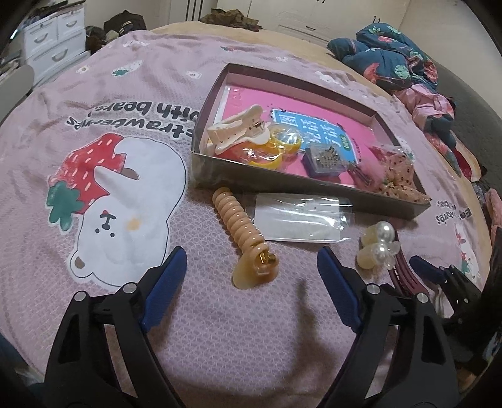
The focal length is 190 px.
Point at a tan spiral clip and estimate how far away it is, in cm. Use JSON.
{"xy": [257, 265], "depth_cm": 11.7}
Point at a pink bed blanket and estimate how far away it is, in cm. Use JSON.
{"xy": [98, 199], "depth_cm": 12.4}
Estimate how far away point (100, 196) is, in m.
0.13
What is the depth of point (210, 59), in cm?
31.8
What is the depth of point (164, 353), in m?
0.08
